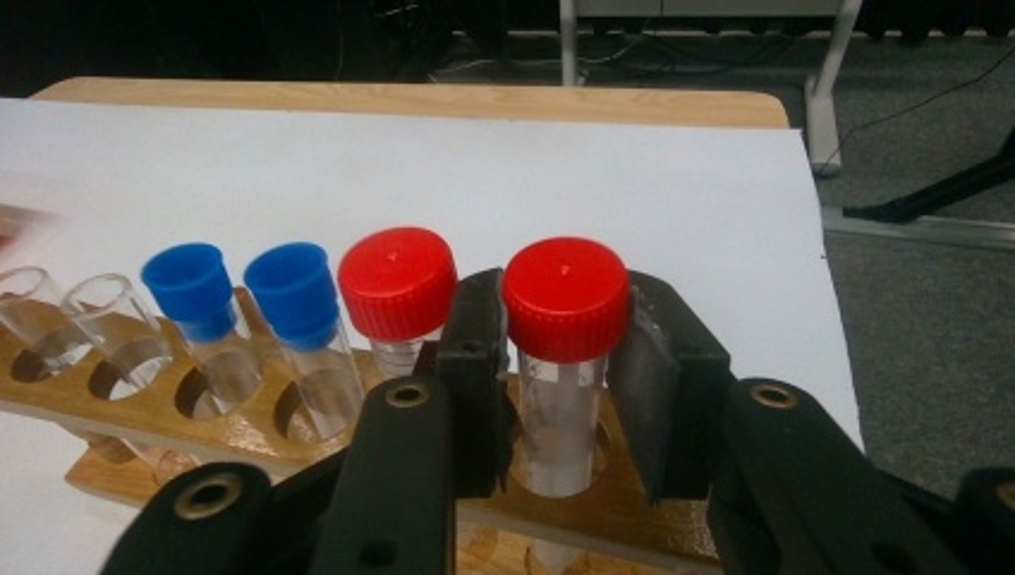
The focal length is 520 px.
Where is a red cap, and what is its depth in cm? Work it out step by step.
Location: (558, 312)
Endpoints: (506, 300), (625, 300)
Size in pixels = 625 − 506 = 119 px
True size ≈ 2.0 cm
Depth = focal length × true size / size in pixels = 520 × 2.0 / 119 = 8.7 cm
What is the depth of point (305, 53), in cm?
149.4
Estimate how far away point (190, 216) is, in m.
0.350
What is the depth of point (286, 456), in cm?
10.1
